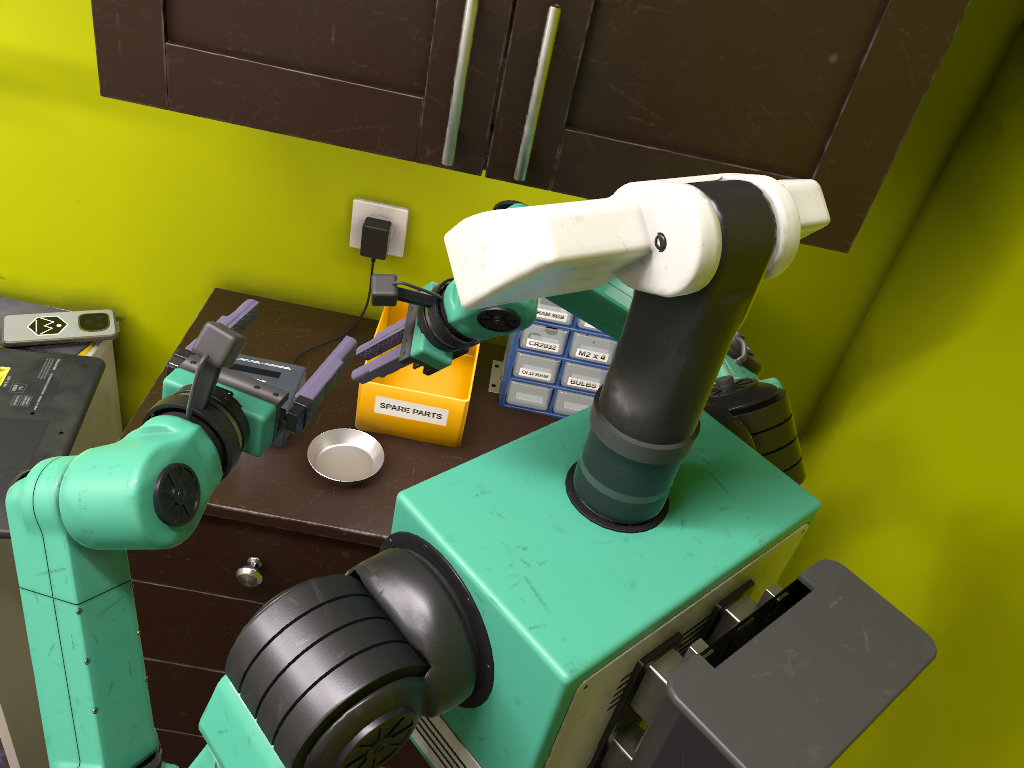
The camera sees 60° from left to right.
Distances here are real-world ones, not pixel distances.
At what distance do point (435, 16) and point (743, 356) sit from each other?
45.1 cm

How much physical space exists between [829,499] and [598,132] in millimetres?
778

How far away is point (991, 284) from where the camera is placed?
1073mm

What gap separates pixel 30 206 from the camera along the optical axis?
1393 millimetres

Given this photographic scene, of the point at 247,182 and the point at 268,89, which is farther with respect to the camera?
the point at 247,182

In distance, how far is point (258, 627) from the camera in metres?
0.490

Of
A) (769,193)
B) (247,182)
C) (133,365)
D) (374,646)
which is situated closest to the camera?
(769,193)

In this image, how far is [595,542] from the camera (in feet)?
1.782

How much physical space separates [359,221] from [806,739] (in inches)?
41.89

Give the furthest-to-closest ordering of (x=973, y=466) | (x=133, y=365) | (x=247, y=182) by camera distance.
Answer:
(x=133, y=365) → (x=247, y=182) → (x=973, y=466)

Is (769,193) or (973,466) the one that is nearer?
(769,193)

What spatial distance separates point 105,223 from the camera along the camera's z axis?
1402 mm

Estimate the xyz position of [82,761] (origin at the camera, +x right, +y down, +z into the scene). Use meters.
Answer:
(-0.283, 0.249, 0.589)

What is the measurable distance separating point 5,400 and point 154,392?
0.249 metres

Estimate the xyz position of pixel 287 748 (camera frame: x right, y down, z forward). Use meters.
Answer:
(-0.117, 0.189, 0.464)

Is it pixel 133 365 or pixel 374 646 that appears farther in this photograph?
pixel 133 365

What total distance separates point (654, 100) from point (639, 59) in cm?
4.3

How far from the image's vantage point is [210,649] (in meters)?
1.306

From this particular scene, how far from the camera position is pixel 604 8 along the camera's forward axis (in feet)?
2.722

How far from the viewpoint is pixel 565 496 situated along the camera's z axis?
56.9 centimetres

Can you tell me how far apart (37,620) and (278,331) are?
832 millimetres

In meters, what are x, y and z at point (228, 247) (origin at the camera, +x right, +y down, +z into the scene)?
(-0.448, -0.216, 1.412)

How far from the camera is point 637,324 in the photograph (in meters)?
0.498
